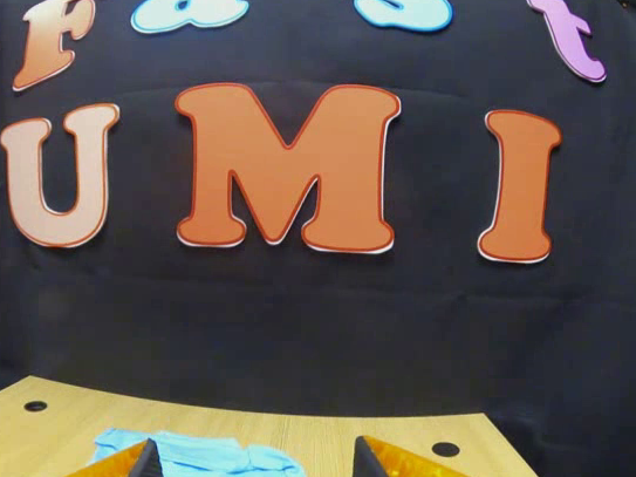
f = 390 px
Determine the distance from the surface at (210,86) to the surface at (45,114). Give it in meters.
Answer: 0.348 m
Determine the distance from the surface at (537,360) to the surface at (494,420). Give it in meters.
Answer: 0.174 m
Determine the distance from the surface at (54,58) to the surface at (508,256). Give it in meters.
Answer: 0.976 m
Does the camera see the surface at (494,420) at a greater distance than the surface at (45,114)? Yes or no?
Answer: yes
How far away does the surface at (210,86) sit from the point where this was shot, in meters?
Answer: 0.567 m
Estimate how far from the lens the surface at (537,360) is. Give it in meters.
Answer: 0.647 m
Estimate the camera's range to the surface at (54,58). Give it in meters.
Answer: 0.547 m
